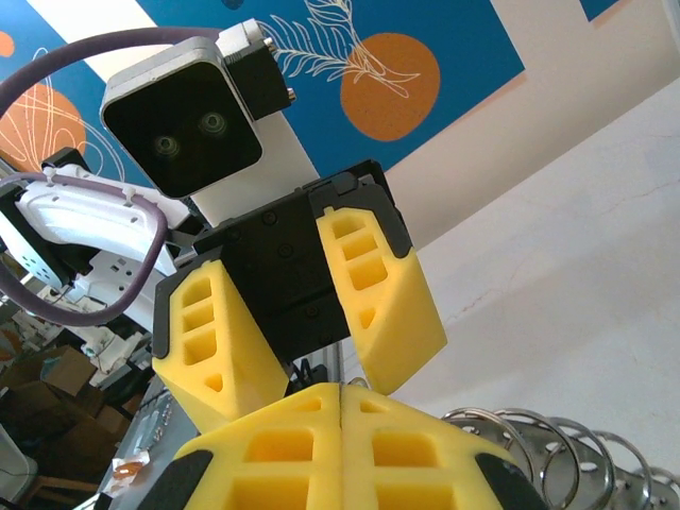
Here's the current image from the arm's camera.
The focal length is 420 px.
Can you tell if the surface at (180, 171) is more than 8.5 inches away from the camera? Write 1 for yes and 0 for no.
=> 0
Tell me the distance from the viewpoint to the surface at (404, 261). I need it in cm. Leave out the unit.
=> 11.9
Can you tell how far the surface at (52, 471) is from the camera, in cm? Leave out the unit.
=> 250.5
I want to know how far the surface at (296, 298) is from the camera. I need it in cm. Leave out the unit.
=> 17.9
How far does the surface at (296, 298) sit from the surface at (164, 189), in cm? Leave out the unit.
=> 6.8
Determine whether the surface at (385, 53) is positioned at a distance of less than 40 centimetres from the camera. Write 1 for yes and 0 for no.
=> 0
